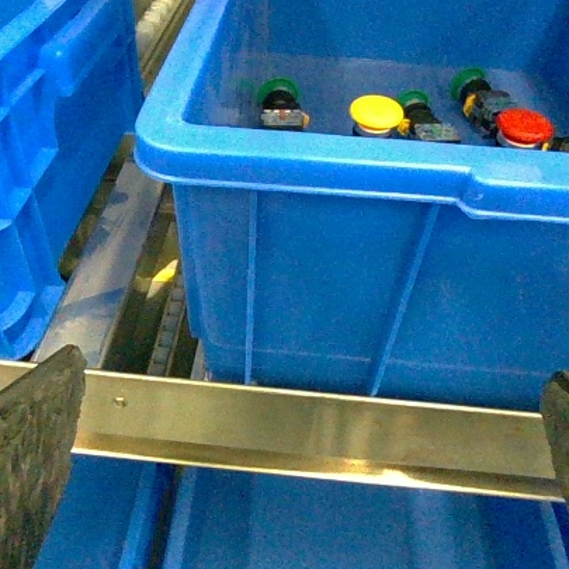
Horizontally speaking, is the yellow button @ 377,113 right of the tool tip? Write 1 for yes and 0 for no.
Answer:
1
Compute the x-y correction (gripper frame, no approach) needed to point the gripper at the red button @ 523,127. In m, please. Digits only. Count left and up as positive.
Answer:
[-0.191, -0.061]
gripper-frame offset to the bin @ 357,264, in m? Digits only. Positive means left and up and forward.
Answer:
[-0.030, -0.049, 0.115]
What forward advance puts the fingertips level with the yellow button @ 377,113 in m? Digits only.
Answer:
0.345
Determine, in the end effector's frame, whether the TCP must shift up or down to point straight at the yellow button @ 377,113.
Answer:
down
